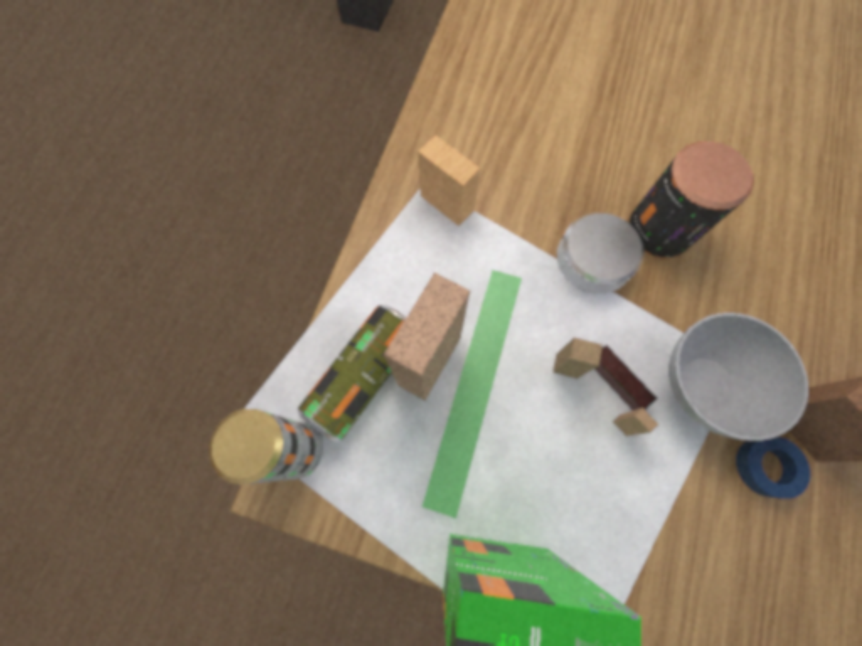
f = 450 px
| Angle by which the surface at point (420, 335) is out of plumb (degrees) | 90 |
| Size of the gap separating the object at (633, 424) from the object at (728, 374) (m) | 0.034 |
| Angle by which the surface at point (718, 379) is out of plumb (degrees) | 90 |
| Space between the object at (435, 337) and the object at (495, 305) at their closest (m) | 0.011 |
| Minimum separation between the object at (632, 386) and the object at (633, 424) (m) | 0.012 |
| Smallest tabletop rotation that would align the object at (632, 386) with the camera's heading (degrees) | 37 |
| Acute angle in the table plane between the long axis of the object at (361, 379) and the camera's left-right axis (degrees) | 55 |
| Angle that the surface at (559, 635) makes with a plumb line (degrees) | 90 |
